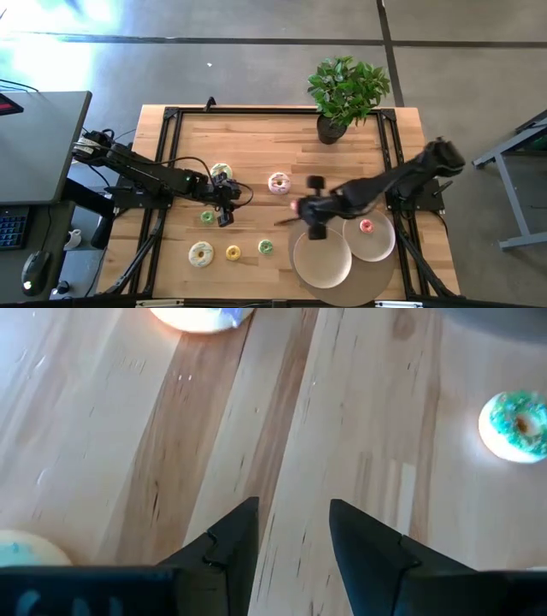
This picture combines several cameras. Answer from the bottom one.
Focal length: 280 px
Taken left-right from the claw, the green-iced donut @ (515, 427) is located 15.1 cm right.
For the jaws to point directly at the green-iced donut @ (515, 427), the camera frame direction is up.
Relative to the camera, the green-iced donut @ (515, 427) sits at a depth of 18.5 cm.
